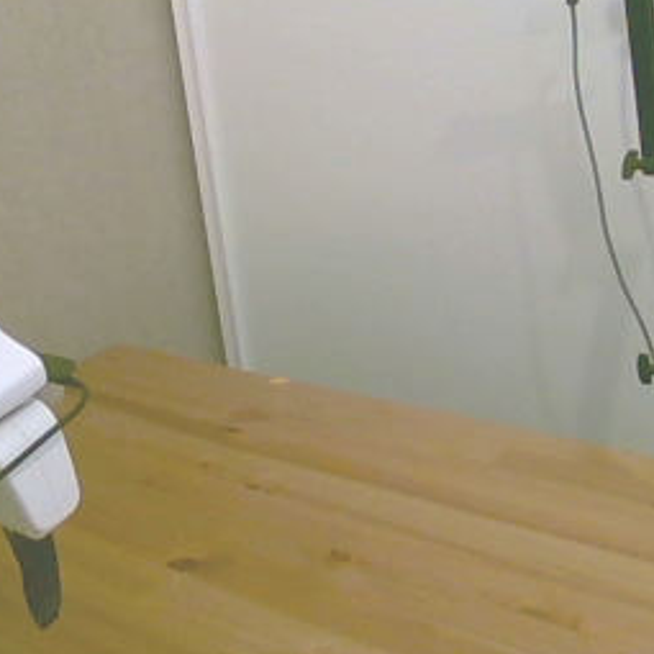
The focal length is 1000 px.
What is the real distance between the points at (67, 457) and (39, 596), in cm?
11.8
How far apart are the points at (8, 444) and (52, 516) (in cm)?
5.5
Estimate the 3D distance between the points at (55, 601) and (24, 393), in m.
0.173
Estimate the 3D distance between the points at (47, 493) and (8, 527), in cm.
5.9
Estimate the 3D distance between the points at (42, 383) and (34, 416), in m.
0.020
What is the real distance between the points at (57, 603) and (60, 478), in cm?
12.7
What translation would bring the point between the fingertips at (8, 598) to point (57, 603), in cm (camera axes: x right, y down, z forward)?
4.1, -0.7, -2.9
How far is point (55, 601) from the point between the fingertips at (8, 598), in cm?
5.2
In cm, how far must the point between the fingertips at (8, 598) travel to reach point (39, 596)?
5.9
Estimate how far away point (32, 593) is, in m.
0.657
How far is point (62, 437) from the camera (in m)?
0.611
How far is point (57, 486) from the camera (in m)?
0.607
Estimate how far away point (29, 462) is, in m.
0.593
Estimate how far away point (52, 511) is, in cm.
60.4
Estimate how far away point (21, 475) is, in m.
0.588
